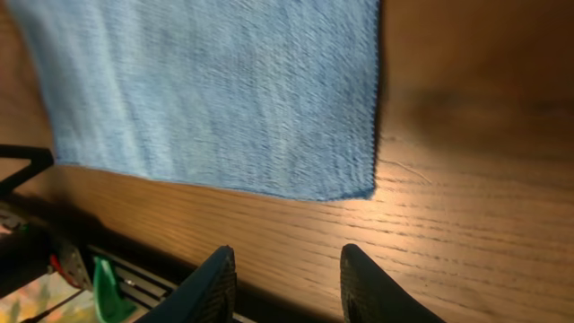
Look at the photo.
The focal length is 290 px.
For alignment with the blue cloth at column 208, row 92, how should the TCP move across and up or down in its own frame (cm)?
Left: 4.5 cm; up: 3.6 cm
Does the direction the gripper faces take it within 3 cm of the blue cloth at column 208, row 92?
Nope
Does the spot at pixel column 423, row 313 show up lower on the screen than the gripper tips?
Yep
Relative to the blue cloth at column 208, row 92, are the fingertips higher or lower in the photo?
Lower
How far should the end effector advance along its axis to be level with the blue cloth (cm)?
About 9.8 cm
